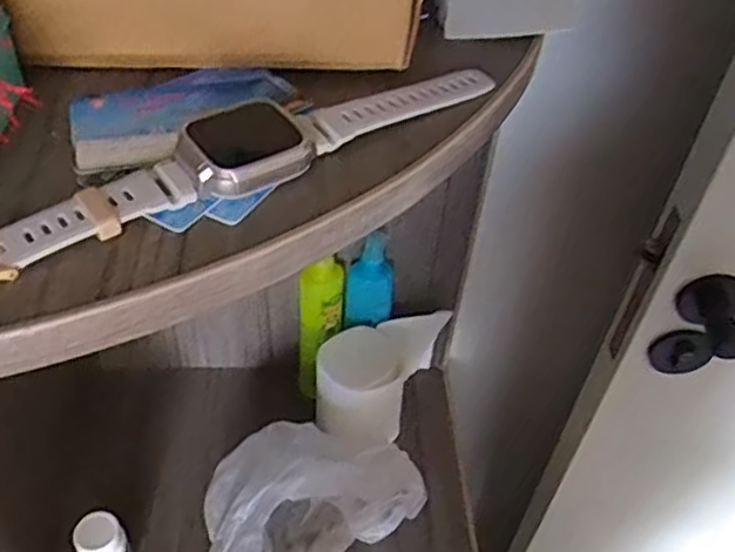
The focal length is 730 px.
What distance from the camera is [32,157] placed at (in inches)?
11.53

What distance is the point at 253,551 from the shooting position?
1.887 ft

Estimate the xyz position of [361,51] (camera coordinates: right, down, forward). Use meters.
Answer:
(-0.003, -0.104, 0.342)

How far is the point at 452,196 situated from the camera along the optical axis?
25.32 inches

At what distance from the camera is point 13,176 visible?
0.937 feet

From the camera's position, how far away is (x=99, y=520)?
23.51 inches

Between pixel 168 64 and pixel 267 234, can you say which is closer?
pixel 267 234

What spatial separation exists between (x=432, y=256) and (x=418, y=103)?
36.8 cm

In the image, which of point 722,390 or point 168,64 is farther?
point 722,390

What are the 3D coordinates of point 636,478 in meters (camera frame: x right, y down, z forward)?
(0.342, 0.257, 0.927)

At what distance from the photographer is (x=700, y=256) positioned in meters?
0.622

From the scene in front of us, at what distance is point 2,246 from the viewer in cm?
25.4

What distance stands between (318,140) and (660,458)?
0.744 m

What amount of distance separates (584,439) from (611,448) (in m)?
0.033

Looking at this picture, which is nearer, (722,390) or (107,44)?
(107,44)

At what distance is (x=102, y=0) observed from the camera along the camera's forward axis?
31.7 centimetres

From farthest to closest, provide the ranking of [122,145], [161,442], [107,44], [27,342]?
[161,442] > [107,44] > [122,145] > [27,342]

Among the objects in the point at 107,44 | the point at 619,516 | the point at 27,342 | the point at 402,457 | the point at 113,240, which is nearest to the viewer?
the point at 27,342

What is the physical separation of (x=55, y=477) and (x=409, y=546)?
0.339 metres

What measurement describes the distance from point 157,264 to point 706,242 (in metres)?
0.504

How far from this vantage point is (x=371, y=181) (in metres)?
0.305

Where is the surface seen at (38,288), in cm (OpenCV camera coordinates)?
(-11.1, 0.4, 24.7)

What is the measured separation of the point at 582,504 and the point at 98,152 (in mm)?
861
